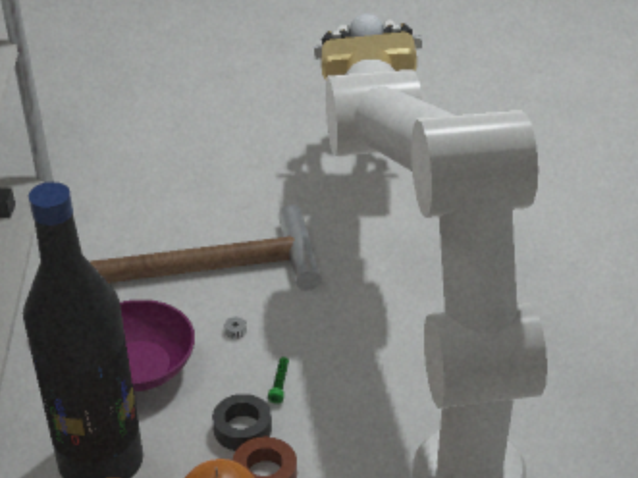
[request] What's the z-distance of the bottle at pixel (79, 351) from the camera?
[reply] Close to 971 millimetres.
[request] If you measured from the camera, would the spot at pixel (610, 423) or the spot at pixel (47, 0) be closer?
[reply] That would be the spot at pixel (610, 423).
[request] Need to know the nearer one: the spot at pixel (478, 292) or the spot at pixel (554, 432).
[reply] The spot at pixel (478, 292) is closer to the camera.
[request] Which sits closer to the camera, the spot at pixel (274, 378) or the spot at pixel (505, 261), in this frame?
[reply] It looks like the spot at pixel (505, 261) is nearer.
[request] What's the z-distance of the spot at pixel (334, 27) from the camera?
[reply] Approximately 1680 millimetres.
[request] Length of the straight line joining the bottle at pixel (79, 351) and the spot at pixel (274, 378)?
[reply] Close to 252 millimetres.
